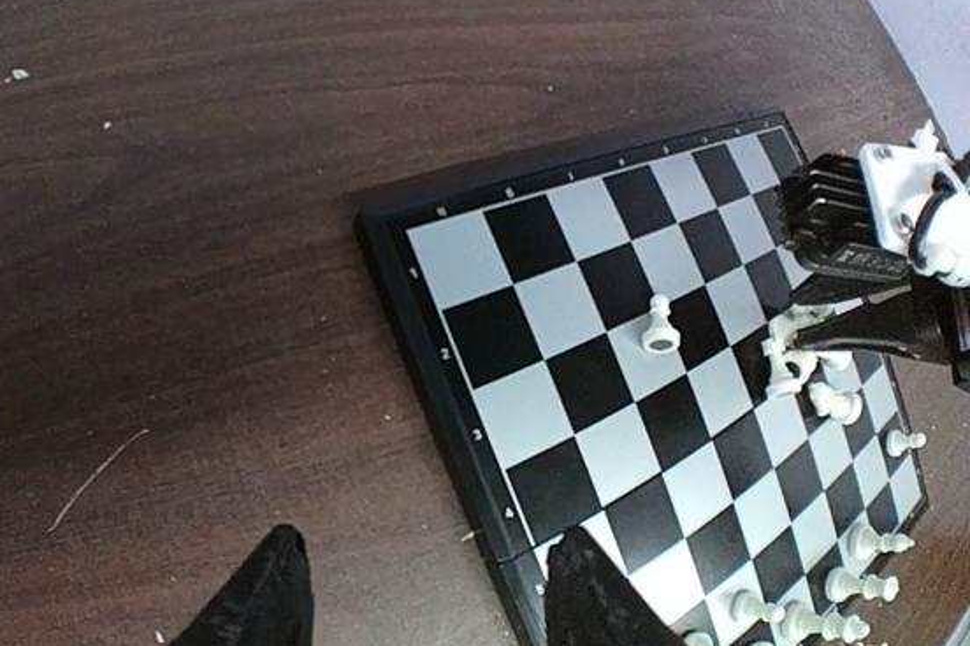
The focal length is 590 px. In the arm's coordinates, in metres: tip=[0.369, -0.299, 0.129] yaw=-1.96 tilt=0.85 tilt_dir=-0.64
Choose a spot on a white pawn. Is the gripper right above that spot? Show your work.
White pawn: pixel (659, 337)
Spot straight below the gripper: (342, 514)
Offset right in the image ≈ 0.119 m
Offset up in the image ≈ 0.066 m
Image right, in the arm's axes = (cos(yaw), sin(yaw)) = (cos(-1.96), sin(-1.96)) = (-0.379, -0.925)
Image up, in the arm's axes = (-sin(yaw), cos(yaw)) = (0.925, -0.379)
Move = offset right × image right + offset up × image up = 0.119 × (-0.379, -0.925) + 0.066 × (0.925, -0.379) = (0.016, -0.135) m
New position = tip + move = (0.369, -0.299) + (0.016, -0.135) = (0.385, -0.434) m
Length of the move = √(0.016² + (-0.135)²) = 0.136 m
Lined up (within 0.02 m)? 0.136 ≥ 0.02, so no
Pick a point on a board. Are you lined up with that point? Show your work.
Board: pixel (519, 271)
Spot straight below the gripper: (342, 514)
Offset right in the image ≈ 0.063 m
Offset up in the image ≈ 0.093 m
Image right, in the arm's axes = (cos(yaw), sin(yaw)) = (cos(-1.96), sin(-1.96)) = (-0.379, -0.925)
Image up, in the arm's axes = (-sin(yaw), cos(yaw)) = (0.925, -0.379)
Move = offset right × image right + offset up × image up = 0.063 × (-0.379, -0.925) + 0.093 × (0.925, -0.379) = (0.062, -0.094) m
New position = tip + move = (0.369, -0.299) + (0.062, -0.094) = (0.431, -0.393) m
Length of the move = √(0.062² + (-0.094)²) = 0.113 m
Lined up (within 0.02 m)? 0.113 ≥ 0.02, so no
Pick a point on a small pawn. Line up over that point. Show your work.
Small pawn: pixel (842, 583)
Spot straight below the gripper: (342, 514)
Offset right in the image ≈ 0.244 m
Offset up in the image ≈ -0.060 m
Image right, in the arm's axes = (cos(yaw), sin(yaw)) = (cos(-1.96), sin(-1.96)) = (-0.379, -0.925)
Image up, in the arm's axes = (-sin(yaw), cos(yaw)) = (0.925, -0.379)
Move = offset right × image right + offset up × image up = 0.244 × (-0.379, -0.925) + (-0.060) × (0.925, -0.379) = (-0.148, -0.203) m
New position = tip + move = (0.369, -0.299) + (-0.148, -0.203) = (0.221, -0.502) m
Length of the move = √((-0.148)² + (-0.203)²) = 0.251 m
Lined up already (within 0.02 m)? 0.251 ≥ 0.02, so no
